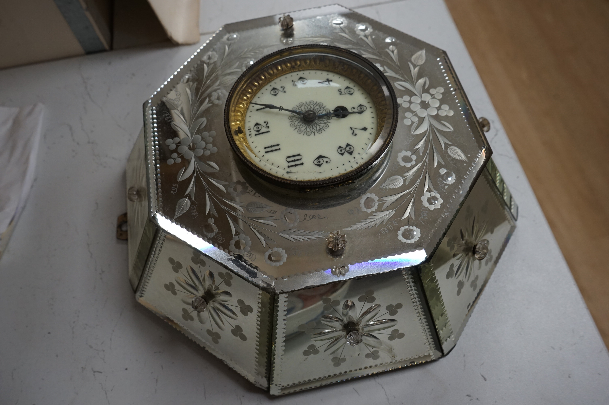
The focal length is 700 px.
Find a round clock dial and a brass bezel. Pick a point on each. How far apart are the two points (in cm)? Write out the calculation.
Round clock dial: pixel (310, 115), depth ≈ 53.1 cm
Brass bezel: pixel (306, 63), depth ≈ 55.9 cm
Difference across the image ≈ 4.6 cm
Depth difference = 55.9 - 53.1 = 2.8 cm
Distance = √(difference across the image² + depth difference²) = √(4.6² + 2.8²) = 5.4 cm
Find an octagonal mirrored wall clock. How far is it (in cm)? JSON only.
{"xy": [315, 200], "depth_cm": 51.1}
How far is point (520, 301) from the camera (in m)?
0.57
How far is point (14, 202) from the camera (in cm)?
61.2
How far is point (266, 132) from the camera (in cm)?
53.0
